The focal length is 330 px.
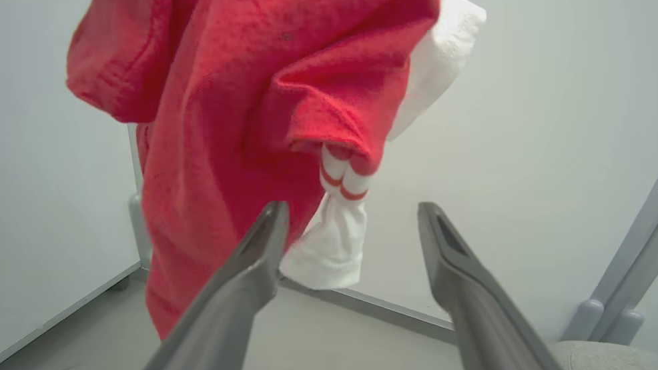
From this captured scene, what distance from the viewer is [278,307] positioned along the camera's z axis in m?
0.794

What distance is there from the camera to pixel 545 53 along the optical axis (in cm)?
48.3

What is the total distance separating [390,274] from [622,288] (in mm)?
431

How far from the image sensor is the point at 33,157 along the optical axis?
0.508m

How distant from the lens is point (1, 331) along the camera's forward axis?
20.37 inches

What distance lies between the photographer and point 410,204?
646 millimetres

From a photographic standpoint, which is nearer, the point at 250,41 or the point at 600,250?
the point at 250,41

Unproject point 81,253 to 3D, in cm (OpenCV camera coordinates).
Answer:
(-46.8, 12.9, 62.3)

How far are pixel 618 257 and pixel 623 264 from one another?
0.016 m

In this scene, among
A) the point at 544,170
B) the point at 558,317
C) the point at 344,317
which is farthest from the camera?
the point at 344,317

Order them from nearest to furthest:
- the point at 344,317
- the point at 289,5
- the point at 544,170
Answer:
the point at 289,5
the point at 544,170
the point at 344,317

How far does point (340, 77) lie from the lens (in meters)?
0.105

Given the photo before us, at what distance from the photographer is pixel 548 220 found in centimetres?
56.8

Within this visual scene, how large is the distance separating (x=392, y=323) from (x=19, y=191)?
2.510 feet

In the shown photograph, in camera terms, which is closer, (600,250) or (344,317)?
(600,250)

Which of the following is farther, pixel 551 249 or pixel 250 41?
pixel 551 249

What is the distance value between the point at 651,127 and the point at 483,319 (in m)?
0.632

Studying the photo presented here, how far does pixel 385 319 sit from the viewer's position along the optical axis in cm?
79.6

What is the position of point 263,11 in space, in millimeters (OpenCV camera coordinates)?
(-19, -52, 97)

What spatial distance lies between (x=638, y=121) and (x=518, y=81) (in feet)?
0.630

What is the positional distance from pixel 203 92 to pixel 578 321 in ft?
2.546

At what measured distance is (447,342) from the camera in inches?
29.58

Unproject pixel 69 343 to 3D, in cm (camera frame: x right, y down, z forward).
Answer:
(-51.8, 31.8, 65.2)
